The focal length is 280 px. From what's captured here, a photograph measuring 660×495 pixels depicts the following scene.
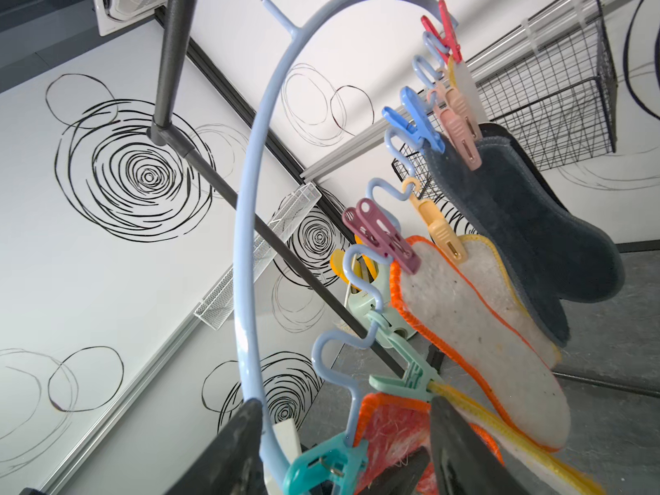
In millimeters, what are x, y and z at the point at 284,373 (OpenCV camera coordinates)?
(-132, 347, 827)

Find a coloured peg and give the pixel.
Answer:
[383, 241]

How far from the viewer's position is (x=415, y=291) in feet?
0.51

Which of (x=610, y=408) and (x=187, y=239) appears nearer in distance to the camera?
(x=610, y=408)

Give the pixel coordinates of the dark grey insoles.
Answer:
(516, 241)

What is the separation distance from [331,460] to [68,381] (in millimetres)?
718

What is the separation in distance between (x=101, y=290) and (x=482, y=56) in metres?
0.84

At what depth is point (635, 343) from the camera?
375mm

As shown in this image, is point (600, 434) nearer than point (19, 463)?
Yes

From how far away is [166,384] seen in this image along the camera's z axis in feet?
2.21

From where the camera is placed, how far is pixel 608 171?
448 millimetres

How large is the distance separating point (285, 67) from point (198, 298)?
67.6 centimetres

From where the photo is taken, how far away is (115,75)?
684mm

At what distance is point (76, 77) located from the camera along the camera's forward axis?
2.120 ft

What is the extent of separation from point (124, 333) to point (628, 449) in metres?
0.89

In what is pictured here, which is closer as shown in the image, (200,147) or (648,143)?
(648,143)

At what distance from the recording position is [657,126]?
1.246ft

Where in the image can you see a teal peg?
(322, 466)

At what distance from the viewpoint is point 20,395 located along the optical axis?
55.4 cm

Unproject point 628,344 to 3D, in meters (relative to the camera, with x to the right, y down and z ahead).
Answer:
(0.441, 0.133, 0.380)
